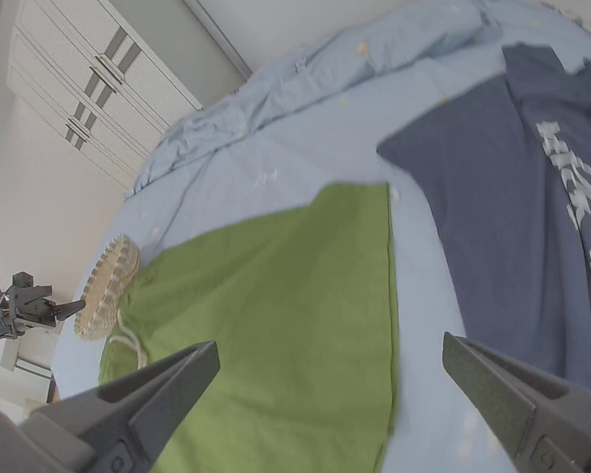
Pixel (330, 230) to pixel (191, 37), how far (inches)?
63.8
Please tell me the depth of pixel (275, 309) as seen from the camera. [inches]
9.4
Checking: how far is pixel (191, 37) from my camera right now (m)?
1.142
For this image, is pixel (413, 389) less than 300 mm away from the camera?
Yep
